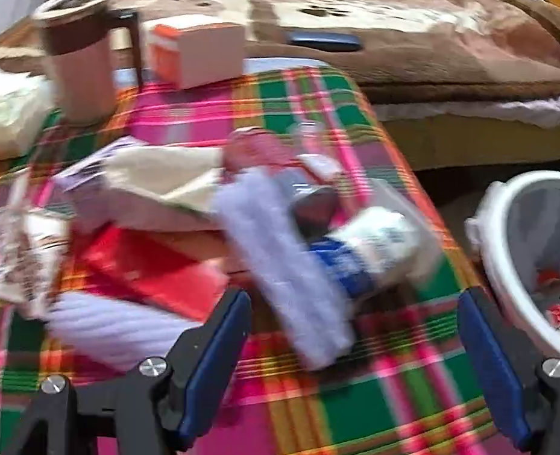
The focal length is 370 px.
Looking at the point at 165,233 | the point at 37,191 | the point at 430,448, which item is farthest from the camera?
the point at 37,191

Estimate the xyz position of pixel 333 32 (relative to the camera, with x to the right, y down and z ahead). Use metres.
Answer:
(0.101, -0.412, 0.703)

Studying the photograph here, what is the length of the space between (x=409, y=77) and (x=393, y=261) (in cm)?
50.3

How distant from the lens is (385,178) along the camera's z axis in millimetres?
294

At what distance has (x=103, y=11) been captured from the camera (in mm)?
282

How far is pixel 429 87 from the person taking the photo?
0.582m

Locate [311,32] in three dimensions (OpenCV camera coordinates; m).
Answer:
(0.053, -0.404, 0.695)

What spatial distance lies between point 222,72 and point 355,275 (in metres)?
0.309

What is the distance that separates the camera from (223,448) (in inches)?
6.48

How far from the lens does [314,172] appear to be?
23.3 cm

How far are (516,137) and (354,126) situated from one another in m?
0.565

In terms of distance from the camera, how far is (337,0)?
3.033 feet

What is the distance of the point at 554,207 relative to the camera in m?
0.316

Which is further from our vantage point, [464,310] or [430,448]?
[430,448]

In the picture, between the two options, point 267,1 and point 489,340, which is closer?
point 489,340

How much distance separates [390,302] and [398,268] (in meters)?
0.042

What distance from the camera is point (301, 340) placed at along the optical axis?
0.178m
